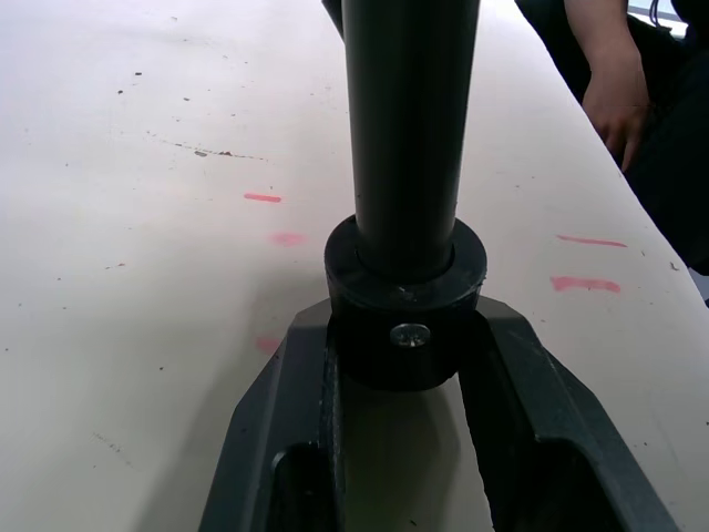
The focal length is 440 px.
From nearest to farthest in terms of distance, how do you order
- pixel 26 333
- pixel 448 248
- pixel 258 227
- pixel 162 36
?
1. pixel 448 248
2. pixel 26 333
3. pixel 258 227
4. pixel 162 36

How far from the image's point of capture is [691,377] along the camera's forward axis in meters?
0.105

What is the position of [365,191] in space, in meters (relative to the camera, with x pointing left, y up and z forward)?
(-0.002, 0.011, 0.065)

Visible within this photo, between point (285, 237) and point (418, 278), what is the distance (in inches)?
2.29

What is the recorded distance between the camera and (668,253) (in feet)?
0.447

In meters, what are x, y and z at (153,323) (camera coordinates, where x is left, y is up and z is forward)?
(0.044, -0.013, 0.096)

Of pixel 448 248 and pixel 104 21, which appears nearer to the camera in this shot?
pixel 448 248

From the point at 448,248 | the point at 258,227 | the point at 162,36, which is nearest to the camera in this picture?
the point at 448,248

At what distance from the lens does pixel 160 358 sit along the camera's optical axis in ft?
0.297

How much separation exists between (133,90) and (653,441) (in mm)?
192

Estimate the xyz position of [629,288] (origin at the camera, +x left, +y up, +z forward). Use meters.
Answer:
(-0.079, -0.007, 0.124)

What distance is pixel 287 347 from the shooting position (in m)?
0.073

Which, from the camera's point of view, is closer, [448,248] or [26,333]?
[448,248]

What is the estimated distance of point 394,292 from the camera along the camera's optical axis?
0.227ft

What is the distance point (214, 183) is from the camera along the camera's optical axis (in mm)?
132

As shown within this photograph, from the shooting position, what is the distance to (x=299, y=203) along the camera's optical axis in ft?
0.425

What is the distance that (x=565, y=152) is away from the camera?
0.172 metres

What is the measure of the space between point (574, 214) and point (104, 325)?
0.140 m

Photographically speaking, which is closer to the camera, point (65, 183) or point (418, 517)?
point (418, 517)

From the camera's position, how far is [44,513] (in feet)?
0.229

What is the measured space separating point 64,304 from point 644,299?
0.488ft

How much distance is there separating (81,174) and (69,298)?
0.156 ft

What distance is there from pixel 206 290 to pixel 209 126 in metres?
0.074
